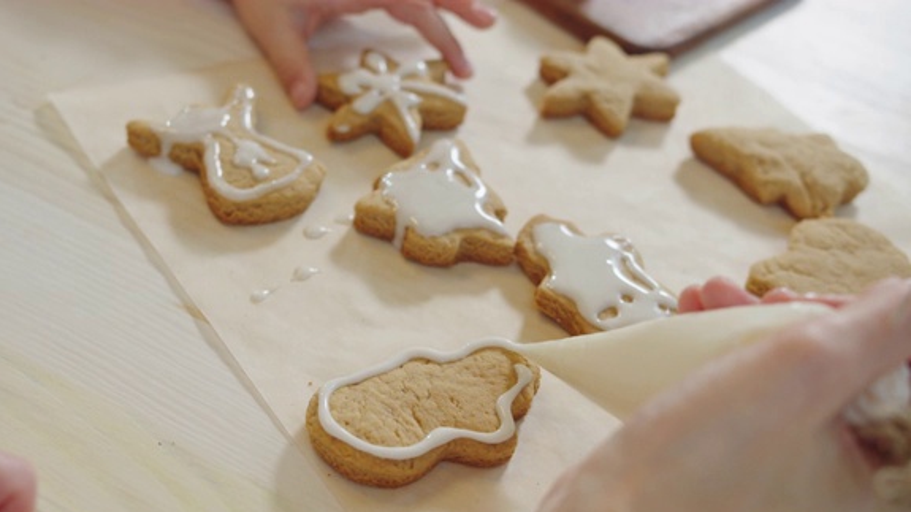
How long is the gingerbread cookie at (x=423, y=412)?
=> about 8.1 centimetres
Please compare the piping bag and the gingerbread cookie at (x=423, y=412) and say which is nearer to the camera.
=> the piping bag
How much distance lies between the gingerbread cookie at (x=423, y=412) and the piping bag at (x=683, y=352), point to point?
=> about 10.7 centimetres
